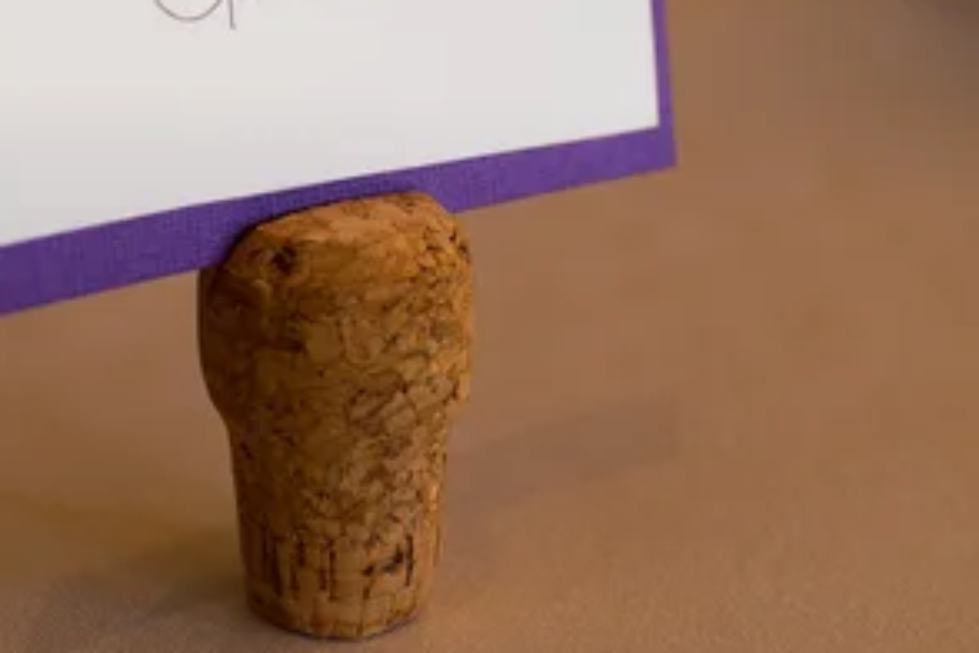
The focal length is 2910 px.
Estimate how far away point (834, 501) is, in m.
0.358
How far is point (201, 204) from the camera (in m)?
0.317
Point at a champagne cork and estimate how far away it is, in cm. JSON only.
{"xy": [341, 404], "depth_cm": 31.4}
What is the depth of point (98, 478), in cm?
36.6
